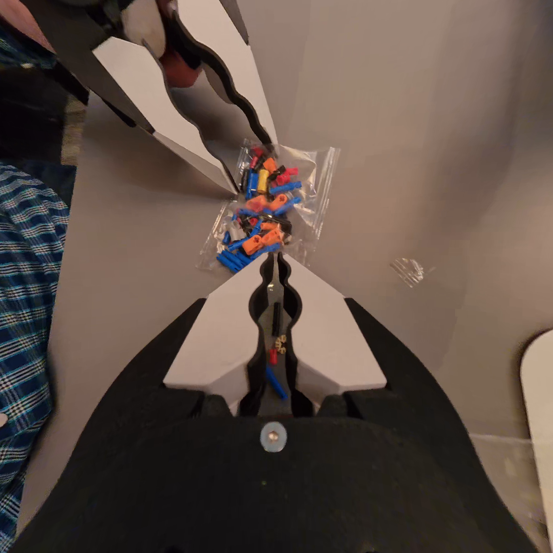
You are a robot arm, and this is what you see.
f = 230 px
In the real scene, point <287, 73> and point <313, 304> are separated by 21 cm, point to point.
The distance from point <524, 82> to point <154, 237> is 29 cm.
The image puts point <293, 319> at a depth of 10 cm.
